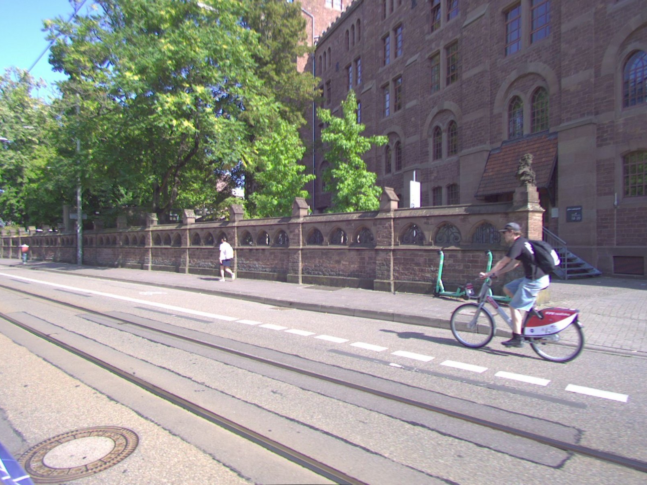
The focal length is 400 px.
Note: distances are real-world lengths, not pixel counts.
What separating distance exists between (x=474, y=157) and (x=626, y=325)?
16912mm

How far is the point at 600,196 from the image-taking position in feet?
51.3

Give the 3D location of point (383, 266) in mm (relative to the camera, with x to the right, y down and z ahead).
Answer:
(1701, 657, 11467)

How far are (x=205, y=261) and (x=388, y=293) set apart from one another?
9.17 m

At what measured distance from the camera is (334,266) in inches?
499

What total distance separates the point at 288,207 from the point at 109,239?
42.9 feet

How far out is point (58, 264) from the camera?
91.4 feet

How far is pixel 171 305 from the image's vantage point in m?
9.86

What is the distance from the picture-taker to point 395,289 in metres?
11.2

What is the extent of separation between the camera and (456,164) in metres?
22.4

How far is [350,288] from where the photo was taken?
11.9m

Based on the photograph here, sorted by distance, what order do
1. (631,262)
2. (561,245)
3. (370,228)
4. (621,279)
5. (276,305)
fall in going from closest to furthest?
(561,245) < (276,305) < (370,228) < (621,279) < (631,262)

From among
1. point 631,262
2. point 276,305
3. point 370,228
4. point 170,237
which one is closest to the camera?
point 276,305

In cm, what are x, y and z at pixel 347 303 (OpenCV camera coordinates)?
(58, 141, 956)

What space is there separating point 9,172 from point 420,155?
1763 inches

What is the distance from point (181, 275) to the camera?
17.6m

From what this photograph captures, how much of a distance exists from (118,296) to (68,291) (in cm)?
284

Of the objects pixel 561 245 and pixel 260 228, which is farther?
pixel 260 228

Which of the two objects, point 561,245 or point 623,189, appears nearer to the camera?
point 561,245

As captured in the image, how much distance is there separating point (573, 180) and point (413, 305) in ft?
36.1

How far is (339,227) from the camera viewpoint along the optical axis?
41.7 ft

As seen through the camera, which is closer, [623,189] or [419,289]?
[419,289]

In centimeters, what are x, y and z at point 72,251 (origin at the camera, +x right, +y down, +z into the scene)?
(-1723, 62, 2718)
